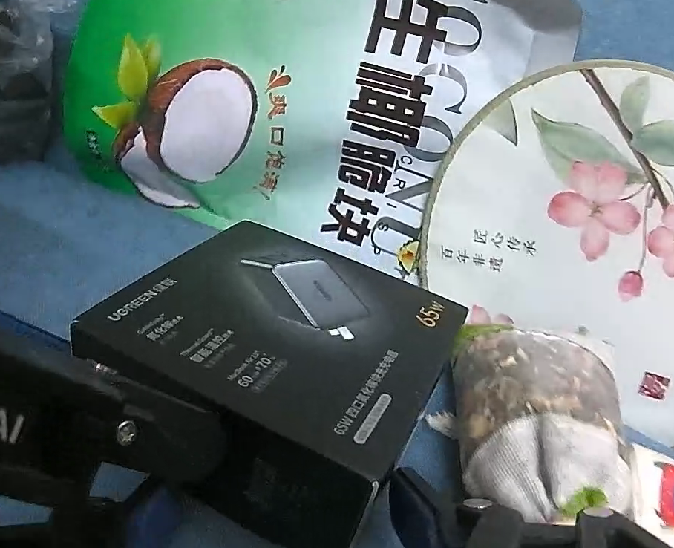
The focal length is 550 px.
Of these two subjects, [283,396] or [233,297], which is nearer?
[283,396]

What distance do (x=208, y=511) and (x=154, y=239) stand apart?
178mm

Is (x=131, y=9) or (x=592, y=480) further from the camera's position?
(x=131, y=9)

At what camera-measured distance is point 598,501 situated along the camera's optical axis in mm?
144

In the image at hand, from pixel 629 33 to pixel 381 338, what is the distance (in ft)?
0.659

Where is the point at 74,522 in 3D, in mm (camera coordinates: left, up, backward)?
(45, -42, -81)

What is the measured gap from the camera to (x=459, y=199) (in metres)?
0.274

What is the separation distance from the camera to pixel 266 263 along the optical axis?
7.38 inches

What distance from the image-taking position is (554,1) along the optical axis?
0.219 meters

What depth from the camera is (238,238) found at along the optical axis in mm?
202

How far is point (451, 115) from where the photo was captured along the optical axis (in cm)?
26.4

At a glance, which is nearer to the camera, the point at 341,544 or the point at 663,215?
the point at 341,544

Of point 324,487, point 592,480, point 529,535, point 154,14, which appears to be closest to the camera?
point 529,535

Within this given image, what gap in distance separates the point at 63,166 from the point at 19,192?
5.0 centimetres

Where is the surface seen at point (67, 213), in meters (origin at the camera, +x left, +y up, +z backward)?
(0.158, 0.040, -0.302)

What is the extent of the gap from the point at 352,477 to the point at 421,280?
18.3 centimetres

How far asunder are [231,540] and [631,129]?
0.237 metres

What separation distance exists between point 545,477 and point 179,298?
12.4cm

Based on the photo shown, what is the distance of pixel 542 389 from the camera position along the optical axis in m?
0.178

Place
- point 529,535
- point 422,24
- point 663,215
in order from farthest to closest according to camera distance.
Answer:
point 422,24 > point 663,215 > point 529,535

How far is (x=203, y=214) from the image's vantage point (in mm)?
334

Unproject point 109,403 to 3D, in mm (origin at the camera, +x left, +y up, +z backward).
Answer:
(37, -20, -82)

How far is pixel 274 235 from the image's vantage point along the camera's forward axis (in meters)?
0.210
